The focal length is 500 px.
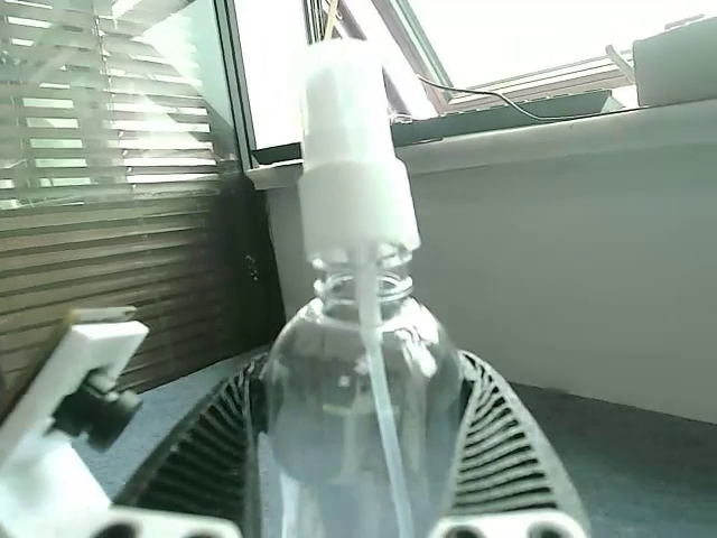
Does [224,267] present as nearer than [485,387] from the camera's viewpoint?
No

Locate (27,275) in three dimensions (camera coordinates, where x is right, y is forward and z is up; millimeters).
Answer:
(-414, 609, -7)

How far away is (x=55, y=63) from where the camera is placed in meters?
0.622

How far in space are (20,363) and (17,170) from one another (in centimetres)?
23.0

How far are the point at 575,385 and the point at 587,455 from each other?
4.04 inches

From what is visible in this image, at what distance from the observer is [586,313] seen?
1.603 feet

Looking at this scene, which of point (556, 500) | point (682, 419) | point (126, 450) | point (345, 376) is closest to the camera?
point (556, 500)

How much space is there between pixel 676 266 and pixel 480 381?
39.3 centimetres

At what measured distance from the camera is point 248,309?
31.89 inches

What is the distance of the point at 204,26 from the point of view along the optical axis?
746 millimetres

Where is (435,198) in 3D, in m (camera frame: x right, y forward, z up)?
(0.073, 0.580, 0.081)

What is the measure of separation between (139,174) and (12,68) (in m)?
0.181

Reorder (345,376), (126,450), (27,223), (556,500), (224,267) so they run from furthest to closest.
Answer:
(224,267)
(27,223)
(126,450)
(345,376)
(556,500)

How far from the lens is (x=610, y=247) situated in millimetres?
461

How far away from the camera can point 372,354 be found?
10.5 centimetres

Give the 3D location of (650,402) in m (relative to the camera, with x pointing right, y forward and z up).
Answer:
(0.255, 0.465, -0.122)

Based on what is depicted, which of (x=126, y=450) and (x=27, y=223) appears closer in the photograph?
(x=126, y=450)

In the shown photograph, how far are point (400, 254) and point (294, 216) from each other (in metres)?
0.665

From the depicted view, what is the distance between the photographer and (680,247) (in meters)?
0.423

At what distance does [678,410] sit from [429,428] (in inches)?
17.28

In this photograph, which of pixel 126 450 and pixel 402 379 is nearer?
pixel 402 379

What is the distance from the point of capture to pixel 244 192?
0.800m

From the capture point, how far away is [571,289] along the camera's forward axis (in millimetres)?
493
